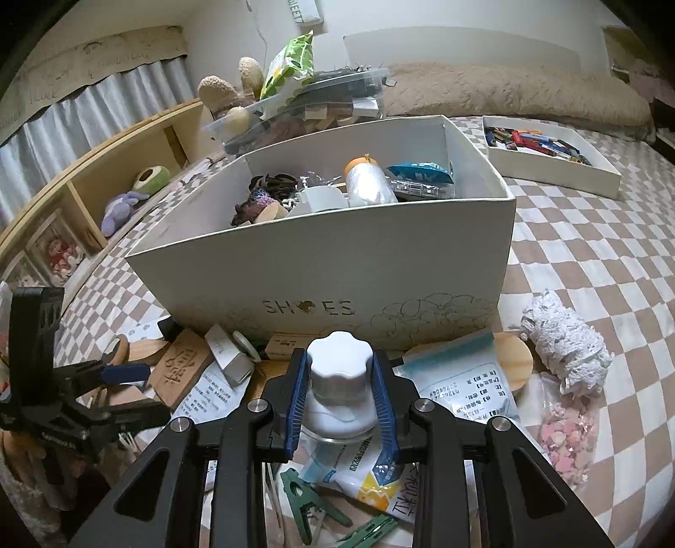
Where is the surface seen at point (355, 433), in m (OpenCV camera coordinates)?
(0.007, 0.064, 0.104)

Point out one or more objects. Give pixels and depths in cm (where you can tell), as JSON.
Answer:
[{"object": "shallow tray", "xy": [553, 168]}, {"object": "white shoe box", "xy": [320, 269], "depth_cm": 13.9}, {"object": "lace roll", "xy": [565, 344]}]

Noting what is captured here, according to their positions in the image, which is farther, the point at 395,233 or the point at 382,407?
the point at 395,233

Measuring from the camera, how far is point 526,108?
53.8 centimetres

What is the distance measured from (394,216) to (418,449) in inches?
3.52

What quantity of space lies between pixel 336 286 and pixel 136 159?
1156 millimetres

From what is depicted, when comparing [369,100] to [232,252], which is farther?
[369,100]

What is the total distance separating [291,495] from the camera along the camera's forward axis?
0.115 meters

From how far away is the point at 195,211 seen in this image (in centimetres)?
27.5

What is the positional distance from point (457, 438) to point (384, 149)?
340 millimetres

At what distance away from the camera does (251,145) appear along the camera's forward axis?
0.430 meters

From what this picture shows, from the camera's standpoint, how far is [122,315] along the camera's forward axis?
0.304 meters

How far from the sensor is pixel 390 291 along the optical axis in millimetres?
139

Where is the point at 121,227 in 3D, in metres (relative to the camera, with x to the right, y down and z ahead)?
(-0.690, -0.197, 0.590)

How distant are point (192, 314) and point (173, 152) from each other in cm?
117.2

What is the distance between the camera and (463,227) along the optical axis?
10.2cm

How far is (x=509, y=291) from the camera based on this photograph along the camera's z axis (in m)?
0.188

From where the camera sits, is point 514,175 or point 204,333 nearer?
point 204,333
